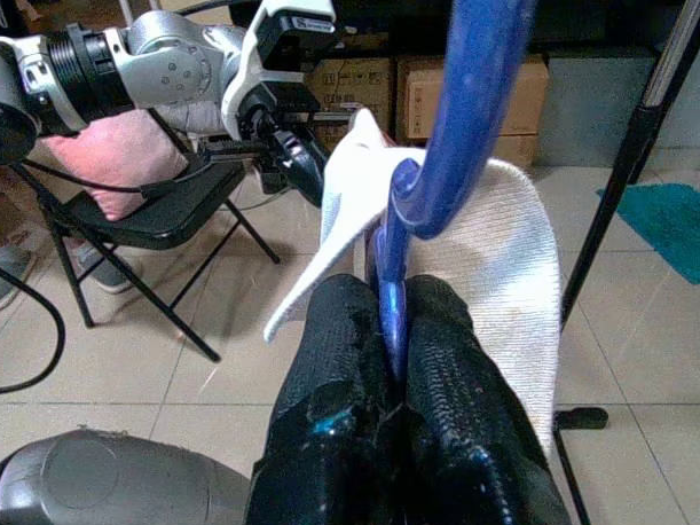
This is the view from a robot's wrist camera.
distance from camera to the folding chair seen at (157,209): 96 centimeters
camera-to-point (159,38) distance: 31 centimeters
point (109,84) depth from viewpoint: 32 centimeters
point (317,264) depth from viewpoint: 11 centimeters
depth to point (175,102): 35 centimeters
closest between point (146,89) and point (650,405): point (146,89)
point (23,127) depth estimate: 31 centimeters
